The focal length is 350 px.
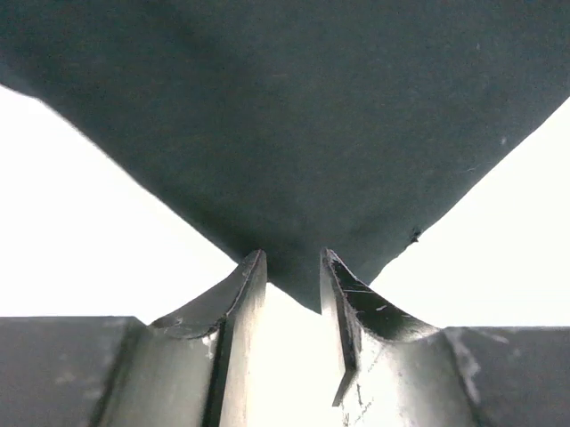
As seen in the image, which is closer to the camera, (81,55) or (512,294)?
(81,55)

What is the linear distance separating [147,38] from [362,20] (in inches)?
3.24

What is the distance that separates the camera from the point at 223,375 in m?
0.06

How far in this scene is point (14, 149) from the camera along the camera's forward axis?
14.1 centimetres

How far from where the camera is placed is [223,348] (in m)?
0.06

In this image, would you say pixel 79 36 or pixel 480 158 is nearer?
pixel 79 36

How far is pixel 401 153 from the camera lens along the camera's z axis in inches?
6.45

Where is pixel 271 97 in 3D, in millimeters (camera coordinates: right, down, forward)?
(-7, -47, 140)

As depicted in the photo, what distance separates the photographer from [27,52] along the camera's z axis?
0.12 metres

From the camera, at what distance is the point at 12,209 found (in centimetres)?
14.9

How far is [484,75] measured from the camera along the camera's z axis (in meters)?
0.16

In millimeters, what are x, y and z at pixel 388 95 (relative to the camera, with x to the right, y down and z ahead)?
(43, -52, 151)

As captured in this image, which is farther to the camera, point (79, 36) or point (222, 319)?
point (79, 36)

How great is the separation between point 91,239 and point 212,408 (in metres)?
0.13

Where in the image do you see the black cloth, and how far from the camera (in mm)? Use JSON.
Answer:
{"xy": [285, 133], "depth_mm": 146}

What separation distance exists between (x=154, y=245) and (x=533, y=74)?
203mm

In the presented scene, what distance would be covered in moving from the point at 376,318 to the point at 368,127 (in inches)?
3.94

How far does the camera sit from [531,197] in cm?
21.3
